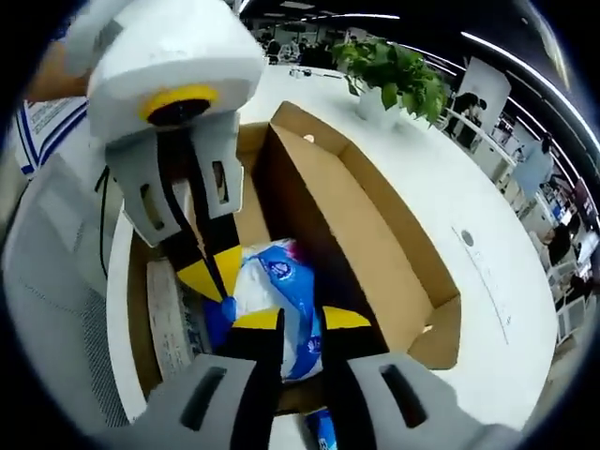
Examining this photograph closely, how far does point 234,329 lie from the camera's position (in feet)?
0.253

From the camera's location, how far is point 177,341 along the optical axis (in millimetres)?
97

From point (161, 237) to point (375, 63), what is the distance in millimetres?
547

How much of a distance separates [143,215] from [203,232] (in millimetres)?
42

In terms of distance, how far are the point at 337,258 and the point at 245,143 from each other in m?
0.204

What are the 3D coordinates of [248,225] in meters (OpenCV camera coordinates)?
(-0.064, 0.005, 0.240)

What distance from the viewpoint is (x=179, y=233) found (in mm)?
99

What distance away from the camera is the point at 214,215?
112 millimetres

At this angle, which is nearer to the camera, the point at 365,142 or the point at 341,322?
the point at 341,322

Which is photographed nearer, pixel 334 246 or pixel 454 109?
pixel 334 246

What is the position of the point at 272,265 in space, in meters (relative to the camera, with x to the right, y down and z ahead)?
(-0.023, 0.035, 0.152)

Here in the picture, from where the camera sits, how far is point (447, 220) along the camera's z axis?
1.028ft

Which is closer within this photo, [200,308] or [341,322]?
[341,322]

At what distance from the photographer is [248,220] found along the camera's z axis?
0.798ft

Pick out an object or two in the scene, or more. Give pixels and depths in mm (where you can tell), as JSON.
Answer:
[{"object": "grey mesh chair", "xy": [48, 281]}, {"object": "white table", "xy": [468, 205], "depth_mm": 366}, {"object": "open cardboard shoe box", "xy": [376, 234], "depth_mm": 205}, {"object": "white printed carton", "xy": [169, 318], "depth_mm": 106}, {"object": "potted plant", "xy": [394, 80], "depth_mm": 372}]

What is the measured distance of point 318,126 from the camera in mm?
282

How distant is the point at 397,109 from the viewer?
48.1 cm

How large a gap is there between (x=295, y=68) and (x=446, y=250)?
1119 millimetres
